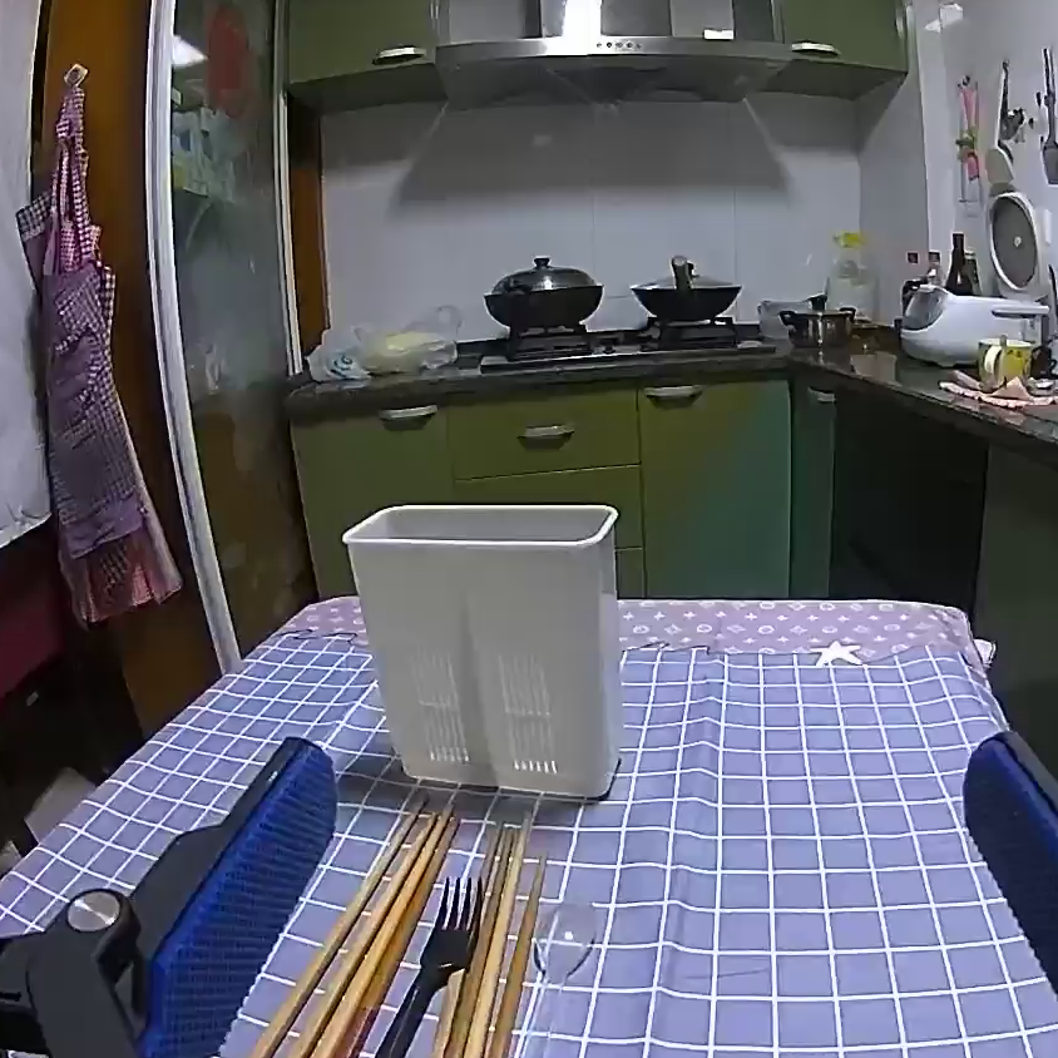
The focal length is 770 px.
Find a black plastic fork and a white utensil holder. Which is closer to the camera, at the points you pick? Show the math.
Black plastic fork: at (410, 1013), depth ≈ 27.4 cm
White utensil holder: at (498, 648), depth ≈ 39.9 cm
Depths: 27.4 < 39.9
Answer: black plastic fork
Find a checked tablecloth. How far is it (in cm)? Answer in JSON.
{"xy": [836, 836], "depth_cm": 38.1}
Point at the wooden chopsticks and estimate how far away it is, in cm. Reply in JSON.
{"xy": [347, 974], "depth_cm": 29.3}
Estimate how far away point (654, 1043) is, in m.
0.264
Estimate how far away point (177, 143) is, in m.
1.145
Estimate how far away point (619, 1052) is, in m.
0.260
